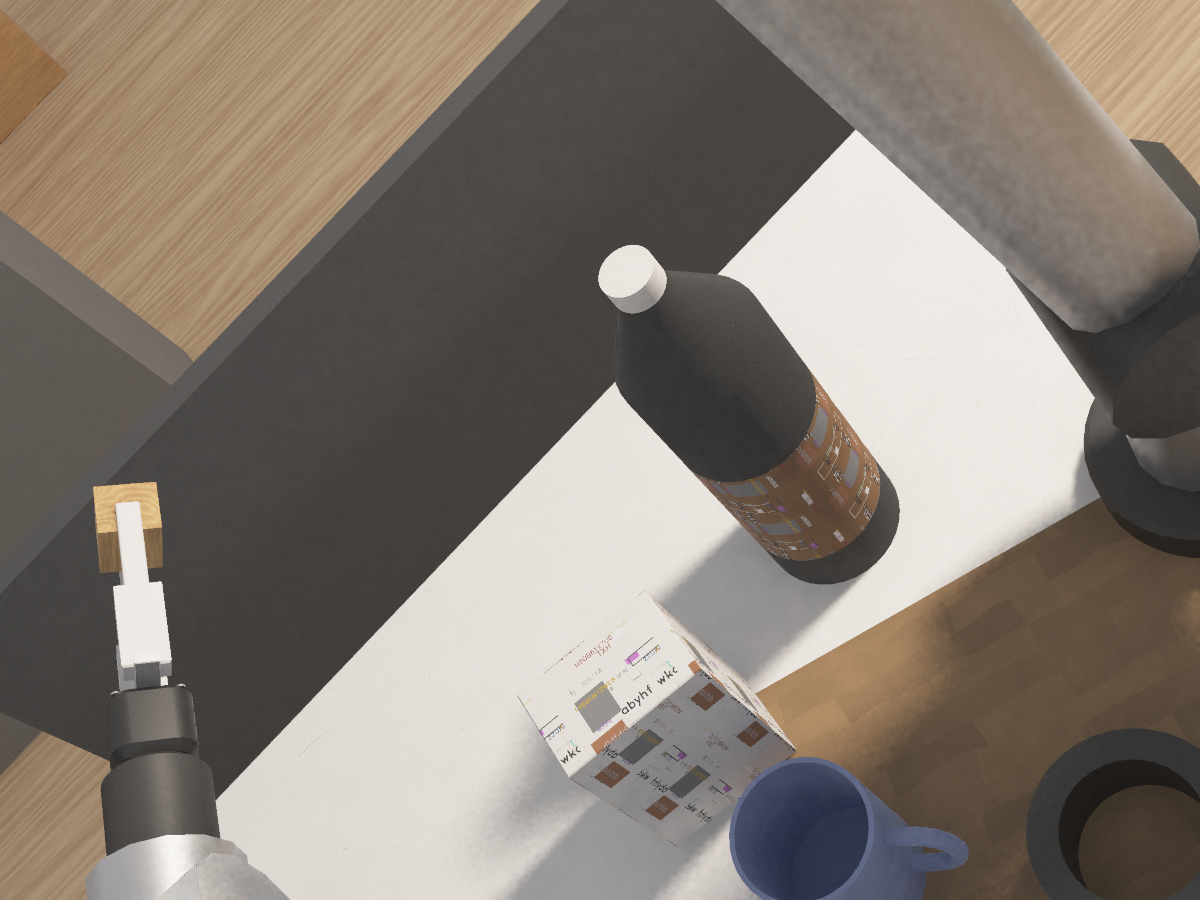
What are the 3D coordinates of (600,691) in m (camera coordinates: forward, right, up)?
(0.989, 0.000, -0.131)

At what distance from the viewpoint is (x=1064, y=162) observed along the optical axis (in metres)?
0.741

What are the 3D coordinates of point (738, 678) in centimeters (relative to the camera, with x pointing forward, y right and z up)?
(109.4, 8.3, -13.8)

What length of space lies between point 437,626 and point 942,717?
0.363 metres

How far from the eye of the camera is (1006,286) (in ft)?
3.812

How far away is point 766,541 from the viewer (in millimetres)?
1082

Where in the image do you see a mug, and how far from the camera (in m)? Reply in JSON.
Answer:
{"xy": [825, 838], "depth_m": 1.051}

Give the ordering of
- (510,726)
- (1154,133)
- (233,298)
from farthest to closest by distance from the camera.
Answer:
(233,298) → (1154,133) → (510,726)

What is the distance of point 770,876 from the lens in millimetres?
1013

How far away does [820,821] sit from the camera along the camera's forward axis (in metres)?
1.057

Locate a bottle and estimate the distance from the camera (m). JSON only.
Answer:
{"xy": [748, 417], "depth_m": 0.951}

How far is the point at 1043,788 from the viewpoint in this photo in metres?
0.963

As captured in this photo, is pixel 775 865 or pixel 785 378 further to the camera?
pixel 775 865

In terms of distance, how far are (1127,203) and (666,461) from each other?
485mm

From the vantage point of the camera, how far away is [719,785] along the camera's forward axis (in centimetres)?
106.7

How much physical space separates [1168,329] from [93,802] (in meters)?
1.724

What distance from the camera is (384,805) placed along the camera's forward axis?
47.16 inches

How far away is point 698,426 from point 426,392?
1.416 ft

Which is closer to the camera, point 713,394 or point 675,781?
point 713,394
